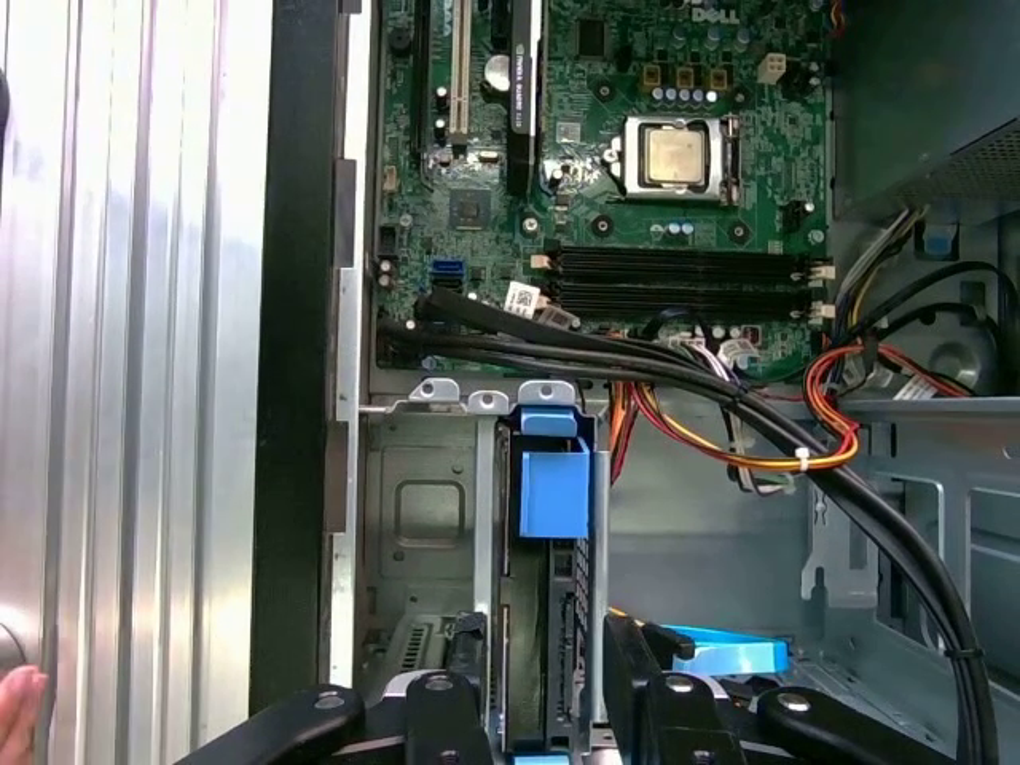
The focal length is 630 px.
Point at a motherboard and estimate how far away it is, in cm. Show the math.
Position in the image: (603, 166)
Opposite edges: (380, 171), (828, 189)
Span in the image = √((828 − 380)² + (189 − 171)²) = 448 px
Real span ≈ 24.8 cm
Depth = focal length × real span ÷ span in the image = 630 × 24.8 ÷ 448 = 34.9 cm
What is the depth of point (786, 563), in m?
0.36
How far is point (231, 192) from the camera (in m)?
0.35
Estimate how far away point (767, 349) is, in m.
0.35
